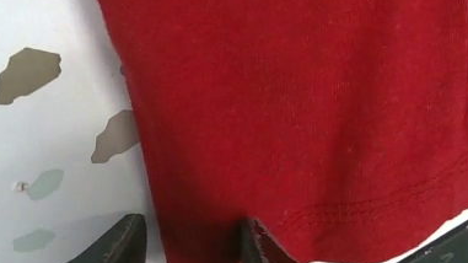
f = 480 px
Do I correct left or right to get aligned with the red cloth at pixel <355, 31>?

right

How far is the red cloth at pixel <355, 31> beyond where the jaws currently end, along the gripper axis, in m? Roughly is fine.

0.04 m

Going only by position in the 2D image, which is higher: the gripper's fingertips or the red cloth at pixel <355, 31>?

the red cloth at pixel <355, 31>

